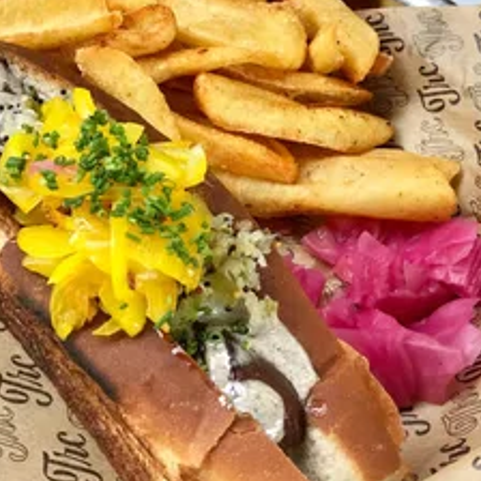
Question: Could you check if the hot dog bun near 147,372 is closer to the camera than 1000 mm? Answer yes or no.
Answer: Yes.

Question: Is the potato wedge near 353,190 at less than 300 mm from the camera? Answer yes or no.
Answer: No.

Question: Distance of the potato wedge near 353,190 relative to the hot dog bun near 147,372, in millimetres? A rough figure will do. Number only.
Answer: 89

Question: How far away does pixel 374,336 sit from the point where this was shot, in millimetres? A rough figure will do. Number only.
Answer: 508

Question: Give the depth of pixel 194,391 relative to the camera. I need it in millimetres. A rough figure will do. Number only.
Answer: 476

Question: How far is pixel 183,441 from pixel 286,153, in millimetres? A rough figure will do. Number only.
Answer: 103

